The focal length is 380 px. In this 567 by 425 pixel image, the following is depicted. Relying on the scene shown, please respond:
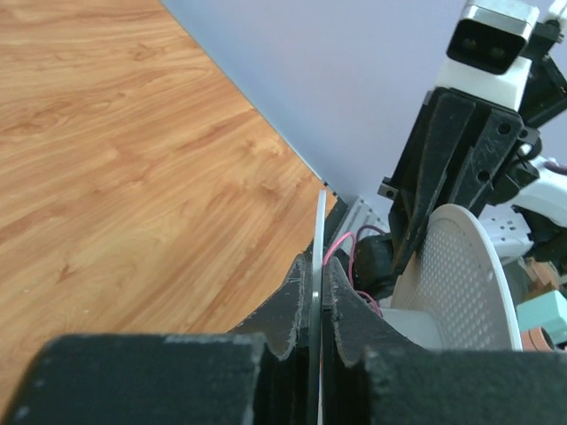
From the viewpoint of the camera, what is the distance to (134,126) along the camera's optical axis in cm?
56.6

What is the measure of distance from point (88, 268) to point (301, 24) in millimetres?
608

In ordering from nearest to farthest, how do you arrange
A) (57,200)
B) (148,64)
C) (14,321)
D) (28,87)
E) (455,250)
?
1. (455,250)
2. (14,321)
3. (57,200)
4. (28,87)
5. (148,64)

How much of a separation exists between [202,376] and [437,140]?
240mm

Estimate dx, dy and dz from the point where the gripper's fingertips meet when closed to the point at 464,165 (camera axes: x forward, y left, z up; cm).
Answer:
(8.6, -10.3, 4.9)

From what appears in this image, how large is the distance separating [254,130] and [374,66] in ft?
0.884

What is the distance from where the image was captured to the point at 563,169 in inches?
17.23

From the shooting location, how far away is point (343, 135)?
0.844 m

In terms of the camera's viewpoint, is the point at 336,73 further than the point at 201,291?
Yes

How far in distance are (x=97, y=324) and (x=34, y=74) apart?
328 millimetres

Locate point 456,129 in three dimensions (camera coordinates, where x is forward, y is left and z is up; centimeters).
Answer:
(23.6, -11.1, 5.3)

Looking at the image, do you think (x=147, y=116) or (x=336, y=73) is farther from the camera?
(x=336, y=73)

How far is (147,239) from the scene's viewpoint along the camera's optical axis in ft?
1.587

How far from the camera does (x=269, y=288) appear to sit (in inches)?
22.40

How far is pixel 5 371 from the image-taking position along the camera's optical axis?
33.7 cm

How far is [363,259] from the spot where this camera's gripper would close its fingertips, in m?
0.433

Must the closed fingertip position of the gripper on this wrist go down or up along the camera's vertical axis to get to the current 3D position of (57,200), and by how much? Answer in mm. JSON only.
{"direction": "up", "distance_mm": 32}

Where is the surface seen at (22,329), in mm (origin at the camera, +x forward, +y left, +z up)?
(359, 230, -104)

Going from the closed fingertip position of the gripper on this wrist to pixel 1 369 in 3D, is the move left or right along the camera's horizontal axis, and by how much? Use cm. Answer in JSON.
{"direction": "left", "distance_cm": 24.5}

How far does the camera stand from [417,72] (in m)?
0.723

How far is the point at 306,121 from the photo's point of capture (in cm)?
86.3

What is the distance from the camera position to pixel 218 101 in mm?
731

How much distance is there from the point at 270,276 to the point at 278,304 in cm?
49.4

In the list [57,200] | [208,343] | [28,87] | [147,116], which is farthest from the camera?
[147,116]

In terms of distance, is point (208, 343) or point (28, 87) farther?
point (28, 87)

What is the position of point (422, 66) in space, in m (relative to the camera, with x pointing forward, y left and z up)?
(0.714, -0.267, 0.280)

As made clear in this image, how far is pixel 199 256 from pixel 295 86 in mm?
477
